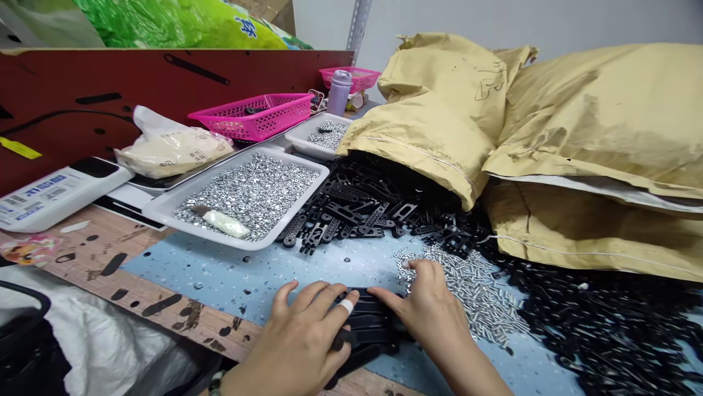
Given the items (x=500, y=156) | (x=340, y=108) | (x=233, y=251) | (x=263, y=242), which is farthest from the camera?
(x=340, y=108)

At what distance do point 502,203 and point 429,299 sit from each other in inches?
13.93

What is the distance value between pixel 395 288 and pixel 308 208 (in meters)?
0.231

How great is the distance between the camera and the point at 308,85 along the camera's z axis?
2.240ft

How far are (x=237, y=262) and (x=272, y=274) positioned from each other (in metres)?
0.059

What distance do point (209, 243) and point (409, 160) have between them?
1.212 ft

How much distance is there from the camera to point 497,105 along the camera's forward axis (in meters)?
0.443

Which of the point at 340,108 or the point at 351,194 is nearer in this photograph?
the point at 351,194

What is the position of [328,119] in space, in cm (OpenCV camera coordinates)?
(-5.9, -34.2, 56.6)

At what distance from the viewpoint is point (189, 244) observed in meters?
0.263

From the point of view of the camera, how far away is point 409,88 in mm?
424

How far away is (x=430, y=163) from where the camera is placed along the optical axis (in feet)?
0.979

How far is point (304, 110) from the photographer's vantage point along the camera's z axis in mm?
461

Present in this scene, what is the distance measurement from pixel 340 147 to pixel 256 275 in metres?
0.343

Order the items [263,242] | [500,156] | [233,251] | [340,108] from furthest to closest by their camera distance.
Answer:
[340,108] → [500,156] → [233,251] → [263,242]

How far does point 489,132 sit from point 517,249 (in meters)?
0.387

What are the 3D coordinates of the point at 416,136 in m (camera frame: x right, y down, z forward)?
(0.126, -0.150, 0.313)

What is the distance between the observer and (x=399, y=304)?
0.717 feet

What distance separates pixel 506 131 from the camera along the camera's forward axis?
37.8 cm

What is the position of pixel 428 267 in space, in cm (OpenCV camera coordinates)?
(10.9, 12.3, 23.2)

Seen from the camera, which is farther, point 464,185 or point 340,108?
point 340,108

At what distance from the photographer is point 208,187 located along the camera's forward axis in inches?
11.52

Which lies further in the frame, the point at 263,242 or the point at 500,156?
the point at 500,156
